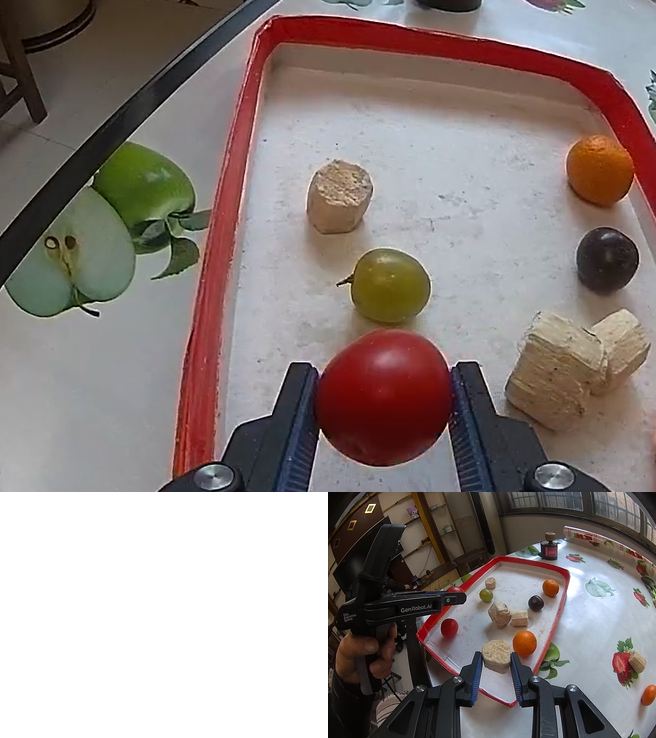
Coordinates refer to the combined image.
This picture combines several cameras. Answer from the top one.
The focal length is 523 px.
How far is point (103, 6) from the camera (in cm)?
168.4
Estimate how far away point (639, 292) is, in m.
0.219
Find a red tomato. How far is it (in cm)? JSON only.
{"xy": [384, 394], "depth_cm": 10.5}
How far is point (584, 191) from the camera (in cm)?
24.0
